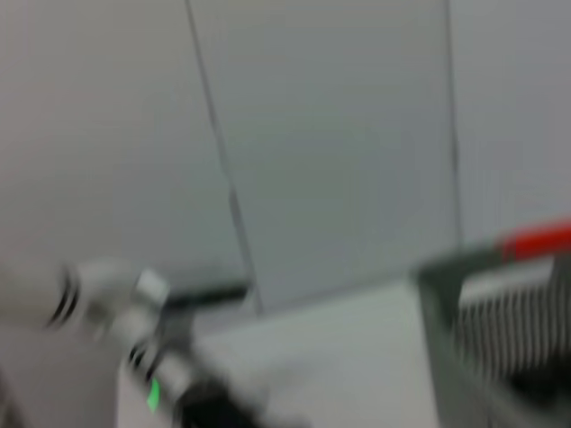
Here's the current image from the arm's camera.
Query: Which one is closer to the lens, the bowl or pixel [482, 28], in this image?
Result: not in view
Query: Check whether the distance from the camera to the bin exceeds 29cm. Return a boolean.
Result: true
